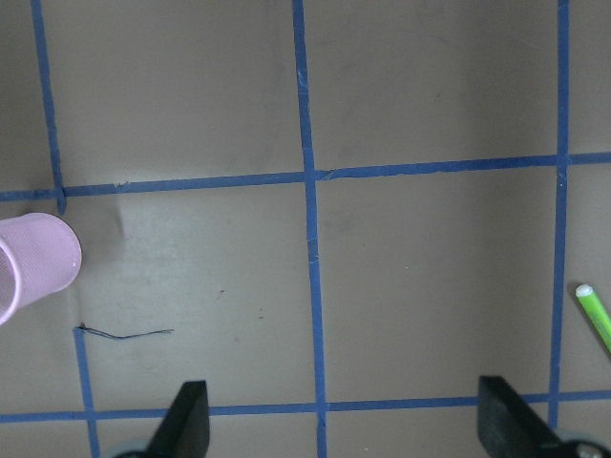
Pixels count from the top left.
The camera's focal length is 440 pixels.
Operator: Depth of the surface at (434,438) from the viewer (centimetres)?
Robot: 46.6 cm
Operator: Depth of the surface at (279,386) from the viewer (centimetres)?
Robot: 46.3 cm
Operator: Depth of the surface at (322,257) from the viewer (centimetres)?
Robot: 44.0 cm
Operator: Depth of the surface at (155,114) from the viewer (centimetres)?
Robot: 42.3 cm
Operator: Depth of the surface at (582,385) from the viewer (centimetres)?
Robot: 45.2 cm
Operator: Depth of the surface at (262,331) from the viewer (centimetres)?
Robot: 45.4 cm
Operator: In this photo, does the surface at (34,402) lie less than 110 cm from the point the shot was taken from? (yes/no)
Robot: Yes
Operator: How far apart, point to point, are the surface at (582,385) and the surface at (34,402) (centimetres)?
Robot: 57.6 cm
